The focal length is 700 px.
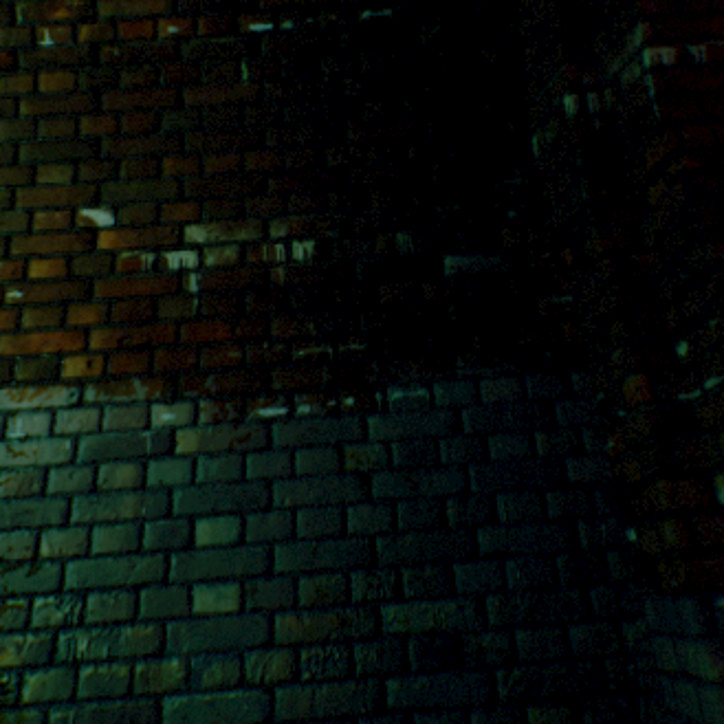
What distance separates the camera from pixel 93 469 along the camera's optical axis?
7.74 feet

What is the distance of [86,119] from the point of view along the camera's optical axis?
260 centimetres

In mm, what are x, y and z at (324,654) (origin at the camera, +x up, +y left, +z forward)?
(-810, 108, 2210)

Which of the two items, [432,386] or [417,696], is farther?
[432,386]

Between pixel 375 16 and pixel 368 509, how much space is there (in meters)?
1.82

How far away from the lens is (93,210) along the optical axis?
8.44ft

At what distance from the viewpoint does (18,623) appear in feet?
7.37

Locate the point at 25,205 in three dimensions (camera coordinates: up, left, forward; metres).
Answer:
(0.59, 1.26, 2.57)

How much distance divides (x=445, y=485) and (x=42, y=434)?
1317 millimetres

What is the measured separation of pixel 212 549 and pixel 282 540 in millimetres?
215

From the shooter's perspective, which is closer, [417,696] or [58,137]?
[417,696]

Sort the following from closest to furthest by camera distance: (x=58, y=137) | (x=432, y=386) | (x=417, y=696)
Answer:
(x=417, y=696), (x=432, y=386), (x=58, y=137)

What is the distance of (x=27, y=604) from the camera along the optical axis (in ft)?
7.41

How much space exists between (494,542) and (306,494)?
1.95 feet

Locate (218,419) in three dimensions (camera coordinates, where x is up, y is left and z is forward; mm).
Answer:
(-167, 473, 2399)

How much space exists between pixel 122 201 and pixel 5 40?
80cm

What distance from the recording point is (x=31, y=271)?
253 cm

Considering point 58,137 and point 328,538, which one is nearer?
point 328,538

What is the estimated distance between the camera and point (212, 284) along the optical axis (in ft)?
8.25

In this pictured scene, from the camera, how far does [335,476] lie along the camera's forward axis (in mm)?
2346

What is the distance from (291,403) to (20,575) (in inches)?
37.1

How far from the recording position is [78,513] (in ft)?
7.63

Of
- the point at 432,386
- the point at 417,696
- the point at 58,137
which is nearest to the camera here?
the point at 417,696
